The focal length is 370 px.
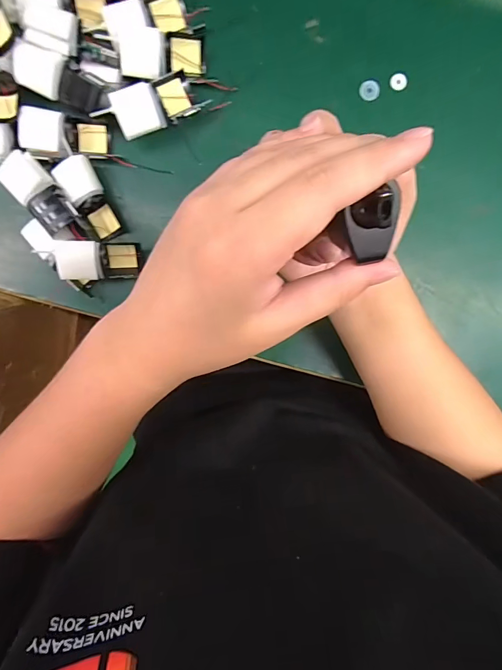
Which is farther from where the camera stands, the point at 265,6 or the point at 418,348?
the point at 265,6

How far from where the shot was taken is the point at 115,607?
19.6cm

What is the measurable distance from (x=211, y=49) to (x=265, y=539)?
16.37 inches

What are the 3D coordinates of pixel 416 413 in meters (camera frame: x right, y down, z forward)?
(0.136, 0.064, 0.305)

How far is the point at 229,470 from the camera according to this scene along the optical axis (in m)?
0.297

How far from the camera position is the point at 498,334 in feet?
1.290

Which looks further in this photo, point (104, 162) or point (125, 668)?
point (104, 162)

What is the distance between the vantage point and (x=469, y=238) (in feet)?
1.235

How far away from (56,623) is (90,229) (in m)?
0.313

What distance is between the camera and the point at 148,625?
0.603ft

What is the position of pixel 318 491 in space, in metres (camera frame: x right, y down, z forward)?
(0.049, 0.114, 0.272)

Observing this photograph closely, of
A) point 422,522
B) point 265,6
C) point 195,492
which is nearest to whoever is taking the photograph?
point 422,522

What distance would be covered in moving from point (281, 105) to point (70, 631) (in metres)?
0.429

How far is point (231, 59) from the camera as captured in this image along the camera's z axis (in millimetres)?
352

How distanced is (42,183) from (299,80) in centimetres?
26.2

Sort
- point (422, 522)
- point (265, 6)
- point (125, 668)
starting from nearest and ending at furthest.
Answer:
point (125, 668)
point (422, 522)
point (265, 6)

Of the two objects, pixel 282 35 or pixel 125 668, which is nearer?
pixel 125 668

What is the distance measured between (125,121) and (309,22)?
0.653ft

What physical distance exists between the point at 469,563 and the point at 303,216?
21.2 cm

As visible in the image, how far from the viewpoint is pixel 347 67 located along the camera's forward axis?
35.7cm

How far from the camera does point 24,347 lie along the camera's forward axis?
399mm

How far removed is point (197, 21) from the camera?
34.8 centimetres

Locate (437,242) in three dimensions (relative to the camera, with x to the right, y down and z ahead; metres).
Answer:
(0.190, -0.094, 0.380)
